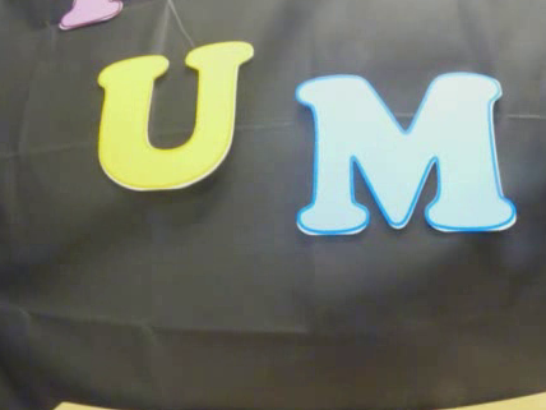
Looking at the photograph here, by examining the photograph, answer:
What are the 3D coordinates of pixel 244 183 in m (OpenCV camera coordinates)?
(-0.054, -0.046, 0.755)

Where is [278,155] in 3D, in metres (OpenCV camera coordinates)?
(0.010, -0.107, 0.756)

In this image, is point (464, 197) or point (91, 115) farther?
point (91, 115)

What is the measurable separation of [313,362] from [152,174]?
0.522m

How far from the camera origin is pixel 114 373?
2.487 feet

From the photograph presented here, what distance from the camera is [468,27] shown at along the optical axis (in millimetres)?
748

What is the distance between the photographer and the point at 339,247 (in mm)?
699

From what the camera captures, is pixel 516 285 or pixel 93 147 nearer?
pixel 516 285

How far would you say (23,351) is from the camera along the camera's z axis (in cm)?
80.4

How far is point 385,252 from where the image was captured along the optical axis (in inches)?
27.01

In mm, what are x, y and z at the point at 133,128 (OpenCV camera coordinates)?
(-304, -190, 828)

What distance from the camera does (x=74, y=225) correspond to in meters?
0.808

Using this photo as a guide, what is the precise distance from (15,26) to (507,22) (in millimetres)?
1410

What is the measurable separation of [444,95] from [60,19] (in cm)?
108.4

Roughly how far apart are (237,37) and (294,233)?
1.714ft

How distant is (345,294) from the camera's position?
0.689m

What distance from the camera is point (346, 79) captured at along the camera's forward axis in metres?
0.736

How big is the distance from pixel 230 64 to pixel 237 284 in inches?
20.23

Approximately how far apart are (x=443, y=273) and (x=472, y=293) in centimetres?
7.4

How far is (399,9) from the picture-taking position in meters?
0.793
